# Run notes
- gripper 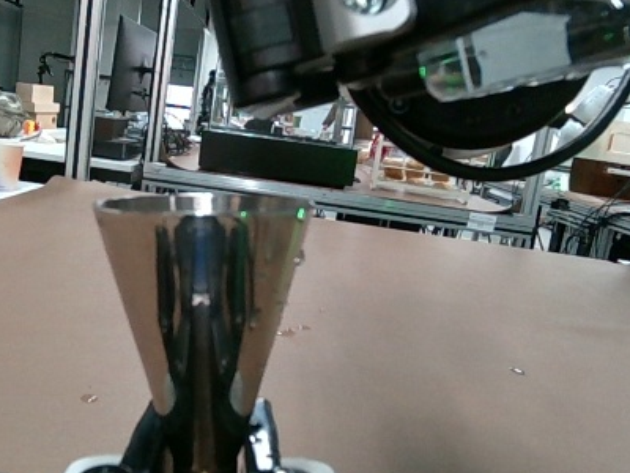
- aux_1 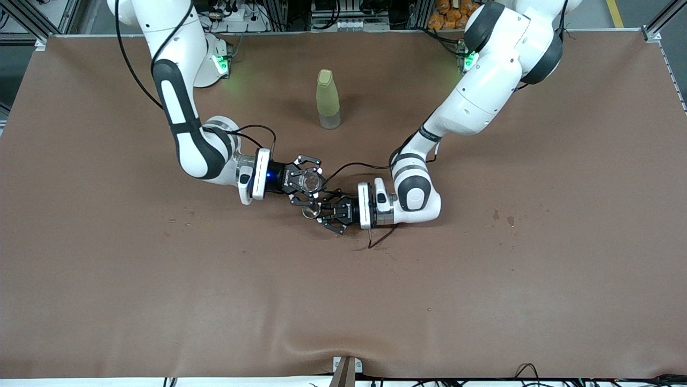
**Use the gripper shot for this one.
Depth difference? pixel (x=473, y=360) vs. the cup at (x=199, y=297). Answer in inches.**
18.2 inches

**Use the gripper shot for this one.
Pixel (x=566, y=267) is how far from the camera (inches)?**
44.6 inches

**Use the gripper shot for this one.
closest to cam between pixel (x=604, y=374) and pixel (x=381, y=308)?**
Pixel (x=604, y=374)

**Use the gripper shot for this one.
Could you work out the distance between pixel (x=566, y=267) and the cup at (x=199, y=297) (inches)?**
44.2 inches

